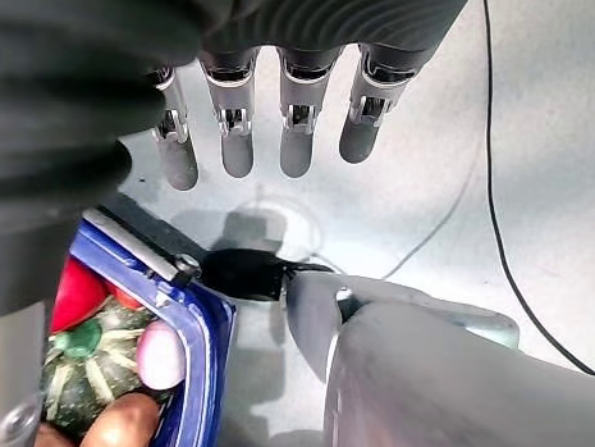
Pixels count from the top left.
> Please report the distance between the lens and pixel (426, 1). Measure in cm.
9.1
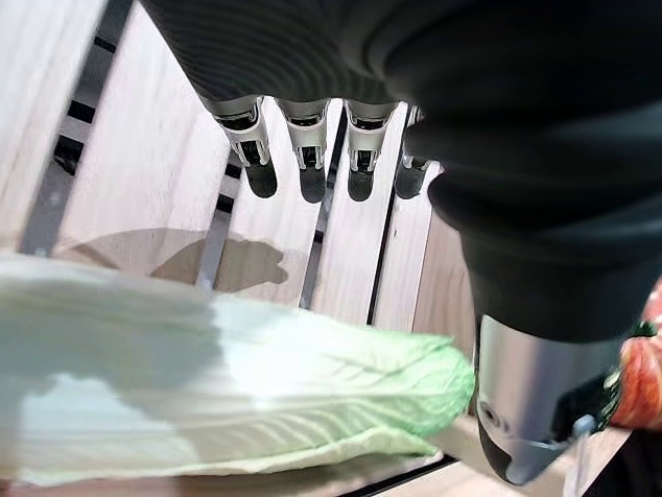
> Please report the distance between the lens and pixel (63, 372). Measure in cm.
9.1
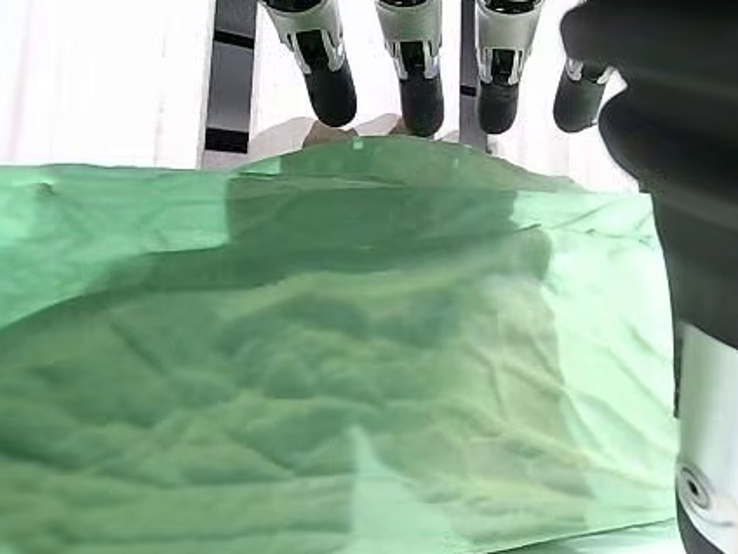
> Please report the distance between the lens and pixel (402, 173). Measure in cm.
14.5
